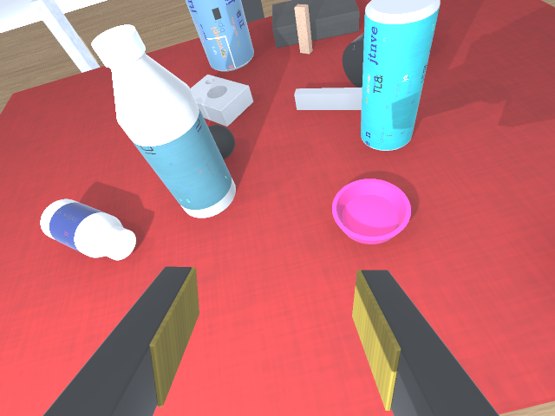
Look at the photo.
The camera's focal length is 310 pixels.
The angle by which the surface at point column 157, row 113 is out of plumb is 28 deg.
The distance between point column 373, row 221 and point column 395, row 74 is 12.4 cm.
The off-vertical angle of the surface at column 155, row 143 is 1 deg.
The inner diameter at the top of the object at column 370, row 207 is 5.8 cm.
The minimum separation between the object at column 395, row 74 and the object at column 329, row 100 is 2.2 cm.
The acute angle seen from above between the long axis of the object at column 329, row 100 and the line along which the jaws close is 14 deg.
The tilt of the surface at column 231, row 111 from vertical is 0 deg.
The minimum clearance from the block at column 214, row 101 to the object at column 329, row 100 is 6.5 cm.
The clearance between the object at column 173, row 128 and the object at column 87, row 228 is 5.1 cm.
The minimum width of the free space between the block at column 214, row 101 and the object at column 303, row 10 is 12.5 cm.
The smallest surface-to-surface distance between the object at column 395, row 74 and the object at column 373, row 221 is 5.0 cm.
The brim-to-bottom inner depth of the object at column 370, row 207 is 1.4 cm.
